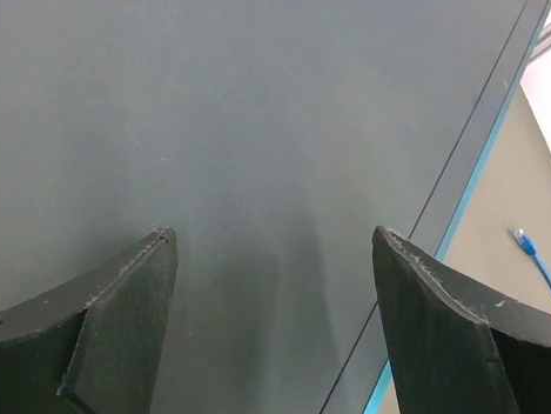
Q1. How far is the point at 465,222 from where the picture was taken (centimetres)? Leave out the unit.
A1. 65.6

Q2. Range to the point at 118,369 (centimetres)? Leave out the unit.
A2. 9.8

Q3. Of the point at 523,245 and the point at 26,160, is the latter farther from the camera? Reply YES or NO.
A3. NO

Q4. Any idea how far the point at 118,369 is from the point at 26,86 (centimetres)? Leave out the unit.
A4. 11.2

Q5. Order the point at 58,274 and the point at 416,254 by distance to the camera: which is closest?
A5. point at 416,254

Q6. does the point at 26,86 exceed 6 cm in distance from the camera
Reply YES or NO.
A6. YES

